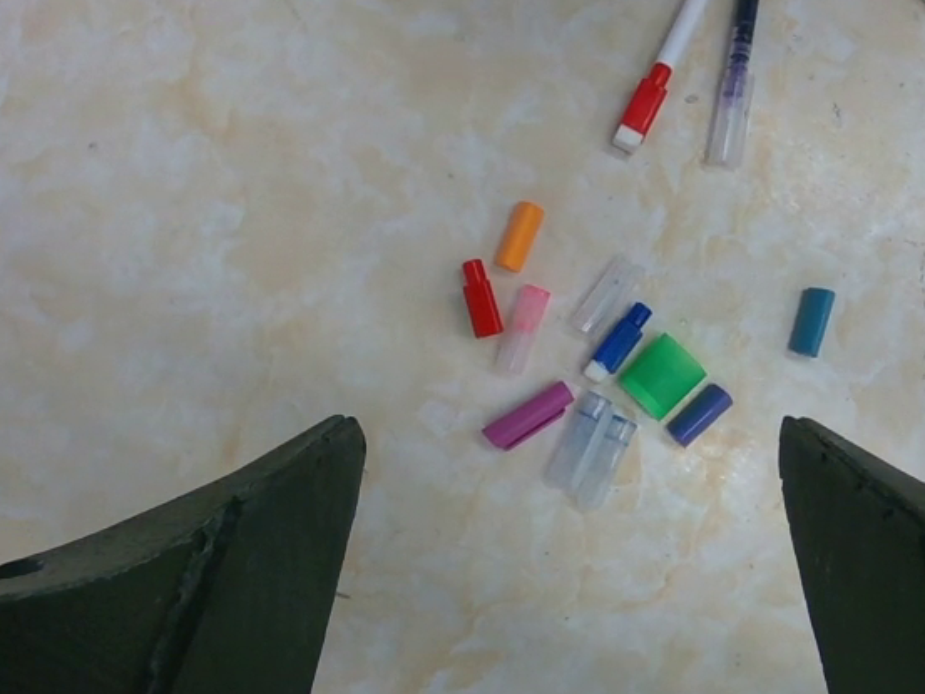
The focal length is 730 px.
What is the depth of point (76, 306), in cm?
31.8
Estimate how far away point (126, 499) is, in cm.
31.7
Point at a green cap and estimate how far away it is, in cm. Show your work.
Pixel: (663, 375)
Edges: (637, 401), (686, 351)
Size in the image = √((686 − 637)² + (401 − 351)²) = 70 px
Physical size ≈ 3.1 cm
Depth = focal length × physical size / size in the image = 730 × 3.1 / 70 = 32.3 cm
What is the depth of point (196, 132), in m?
0.32
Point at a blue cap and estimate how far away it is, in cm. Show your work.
Pixel: (711, 400)
Edges: (675, 439), (723, 390)
Size in the image = √((723 − 675)² + (439 − 390)²) = 69 px
Physical size ≈ 3.0 cm
Depth = focal length × physical size / size in the image = 730 × 3.0 / 69 = 31.7 cm
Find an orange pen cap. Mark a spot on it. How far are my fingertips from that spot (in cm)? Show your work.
Where the fingertips would meet: at (568, 440), depth ≈ 14.9 cm
Orange pen cap: at (524, 221), depth ≈ 31.8 cm
Ahead = object depth − fingertip depth = 31.8 − 14.9 = 16.9 cm
Right of the fingertips ≈ -1.9 cm
Down from the fingertips ≈ -7.4 cm
Straight-line distance = √(ahead² + right² + down²) = √(16.9² + (-1.9)² + (-7.4)²) = 18.5 cm
